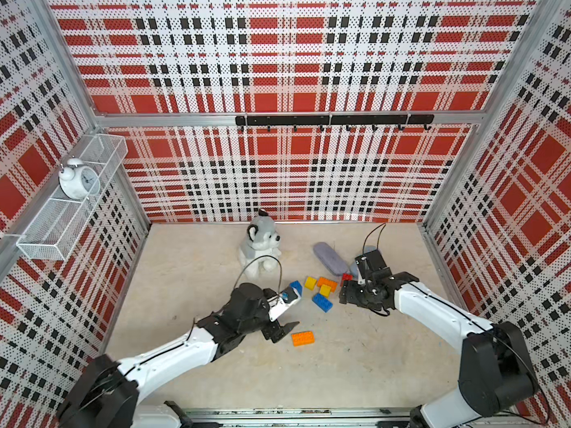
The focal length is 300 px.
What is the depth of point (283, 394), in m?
0.82
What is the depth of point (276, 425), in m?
0.78
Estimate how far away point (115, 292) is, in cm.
105.2
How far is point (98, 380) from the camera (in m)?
0.43
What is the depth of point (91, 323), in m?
0.92
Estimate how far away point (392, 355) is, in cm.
88.4
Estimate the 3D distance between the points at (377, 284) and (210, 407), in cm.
54.8
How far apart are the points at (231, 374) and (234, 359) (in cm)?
4.4
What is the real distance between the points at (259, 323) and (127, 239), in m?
0.73
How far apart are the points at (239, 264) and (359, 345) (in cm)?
49.2
